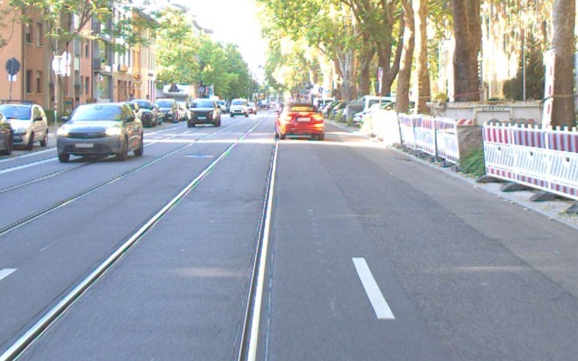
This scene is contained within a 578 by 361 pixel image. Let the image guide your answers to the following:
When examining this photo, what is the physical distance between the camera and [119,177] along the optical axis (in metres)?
22.5

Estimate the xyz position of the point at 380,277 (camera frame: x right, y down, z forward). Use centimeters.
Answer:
(80, 80, 969)

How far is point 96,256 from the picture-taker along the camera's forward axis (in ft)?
36.1

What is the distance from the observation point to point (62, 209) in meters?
15.7

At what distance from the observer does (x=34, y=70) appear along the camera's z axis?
6840cm

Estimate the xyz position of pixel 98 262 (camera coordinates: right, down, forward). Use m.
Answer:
(-1.81, 0.73, 10.65)

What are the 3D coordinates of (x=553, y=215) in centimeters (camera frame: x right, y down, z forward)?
(373, 46, 1560)

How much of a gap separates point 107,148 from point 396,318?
69.2 ft

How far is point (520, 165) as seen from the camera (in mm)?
19509

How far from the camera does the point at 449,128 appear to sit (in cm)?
2651

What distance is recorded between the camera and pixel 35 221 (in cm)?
1424

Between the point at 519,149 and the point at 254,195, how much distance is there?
4947 mm

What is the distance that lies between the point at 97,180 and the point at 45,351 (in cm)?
1453

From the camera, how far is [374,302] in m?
8.51

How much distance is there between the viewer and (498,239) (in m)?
12.8
